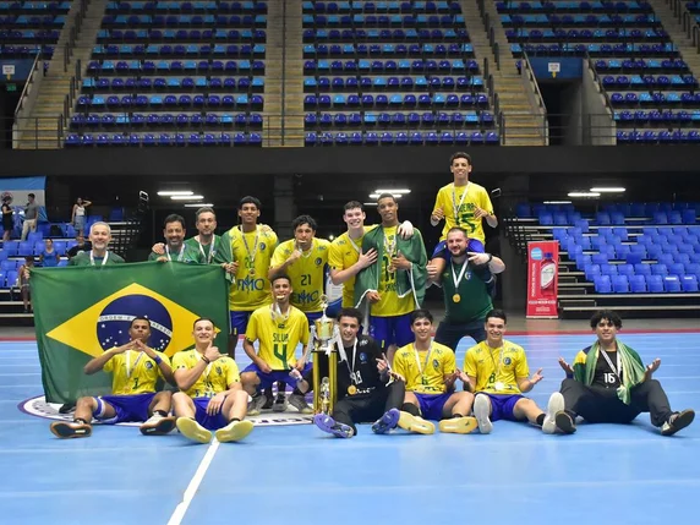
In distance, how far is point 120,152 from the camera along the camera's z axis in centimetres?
2125

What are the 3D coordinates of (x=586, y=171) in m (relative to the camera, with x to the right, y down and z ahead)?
(6.27, -2.40, 21.74)

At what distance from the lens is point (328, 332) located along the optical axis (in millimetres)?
6893

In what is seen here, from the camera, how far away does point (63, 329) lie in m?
7.77

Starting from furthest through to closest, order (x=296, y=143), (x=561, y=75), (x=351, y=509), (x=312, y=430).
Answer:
1. (x=561, y=75)
2. (x=296, y=143)
3. (x=312, y=430)
4. (x=351, y=509)

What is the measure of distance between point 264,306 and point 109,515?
11.5ft

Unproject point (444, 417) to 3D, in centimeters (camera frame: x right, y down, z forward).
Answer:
(81, 133, 701)

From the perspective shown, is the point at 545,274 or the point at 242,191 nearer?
the point at 545,274

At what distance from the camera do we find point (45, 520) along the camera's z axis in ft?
14.2

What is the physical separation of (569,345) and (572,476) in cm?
843

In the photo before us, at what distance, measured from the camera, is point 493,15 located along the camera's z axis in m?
31.6

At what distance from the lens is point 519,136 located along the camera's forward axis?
76.2 feet

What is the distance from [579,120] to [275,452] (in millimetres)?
24849

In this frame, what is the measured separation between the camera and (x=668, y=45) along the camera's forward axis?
2942cm

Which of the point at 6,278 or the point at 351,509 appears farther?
the point at 6,278

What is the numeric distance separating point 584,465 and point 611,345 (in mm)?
1773

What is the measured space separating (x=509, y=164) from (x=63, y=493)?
18.1m

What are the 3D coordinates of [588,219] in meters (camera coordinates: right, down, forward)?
(6.82, -1.23, 23.54)

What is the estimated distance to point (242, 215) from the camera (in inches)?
318

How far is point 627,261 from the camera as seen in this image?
21.6 meters

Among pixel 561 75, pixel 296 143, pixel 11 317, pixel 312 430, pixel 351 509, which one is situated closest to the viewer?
pixel 351 509

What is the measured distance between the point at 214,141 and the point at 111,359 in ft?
58.1

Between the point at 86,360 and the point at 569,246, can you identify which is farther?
the point at 569,246
